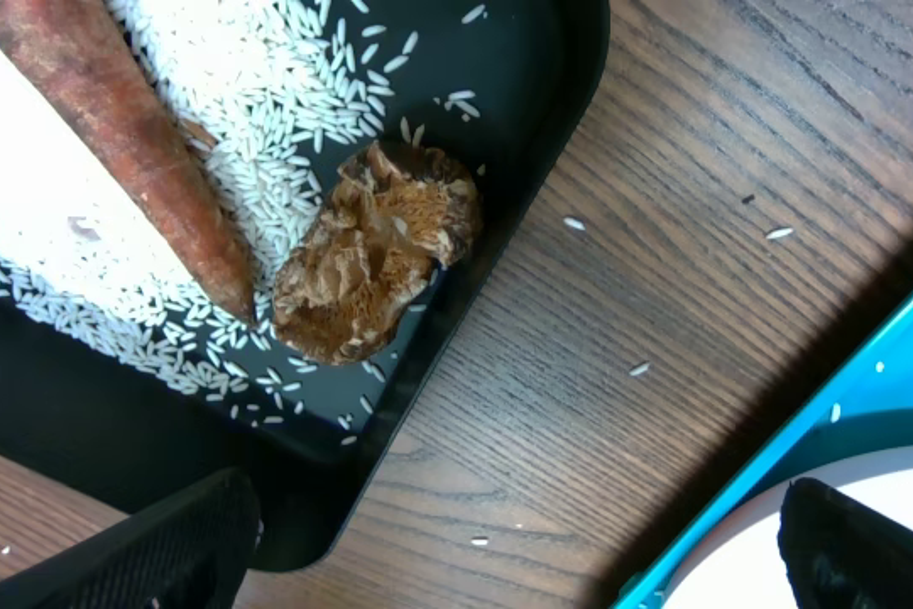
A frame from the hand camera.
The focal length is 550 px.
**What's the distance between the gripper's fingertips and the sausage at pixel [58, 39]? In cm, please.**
14.4 centimeters, roughly.

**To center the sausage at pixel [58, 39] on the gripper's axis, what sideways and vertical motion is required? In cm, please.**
It's 10.5 centimeters left and 7.2 centimeters up in the gripper's frame.

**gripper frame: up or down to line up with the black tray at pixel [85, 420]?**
Move the gripper down.

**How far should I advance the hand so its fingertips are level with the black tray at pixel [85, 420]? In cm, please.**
Approx. 6.6 centimeters.

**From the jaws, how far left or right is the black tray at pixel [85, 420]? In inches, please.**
Close to 5.3 inches left.

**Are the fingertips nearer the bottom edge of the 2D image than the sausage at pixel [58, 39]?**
Yes.

